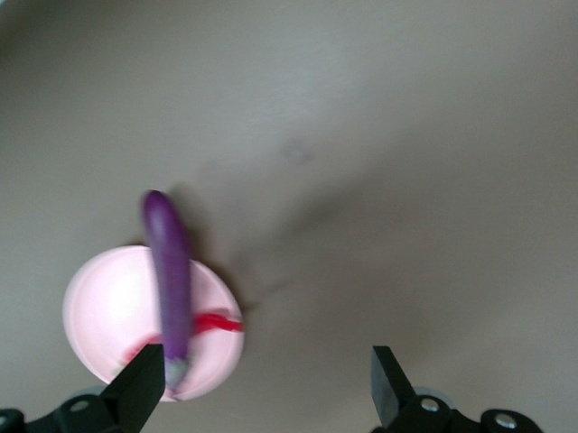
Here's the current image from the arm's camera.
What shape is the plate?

The plate is round.

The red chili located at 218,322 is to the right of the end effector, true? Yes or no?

No

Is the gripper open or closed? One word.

Open

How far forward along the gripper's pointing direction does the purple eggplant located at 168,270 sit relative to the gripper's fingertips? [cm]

17.8 centimeters

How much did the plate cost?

The photo doesn't show what the plate cost, so I can't tell.

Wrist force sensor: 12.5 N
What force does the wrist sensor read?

The wrist force sensor reads 12.5 N.

